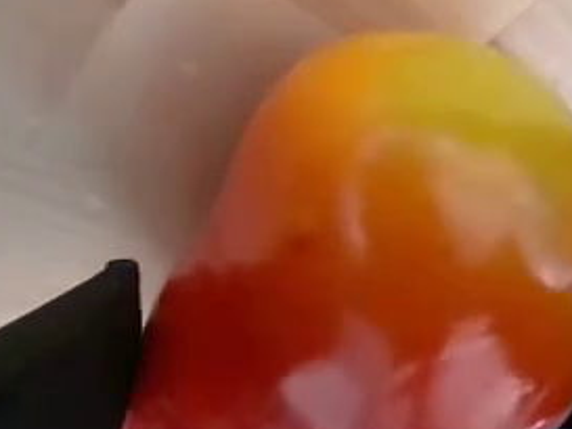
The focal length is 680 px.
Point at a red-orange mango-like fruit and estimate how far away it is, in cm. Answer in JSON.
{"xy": [378, 283], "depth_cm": 7.6}
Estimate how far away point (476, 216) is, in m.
0.075
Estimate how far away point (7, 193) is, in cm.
11.2
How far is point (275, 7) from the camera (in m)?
0.096
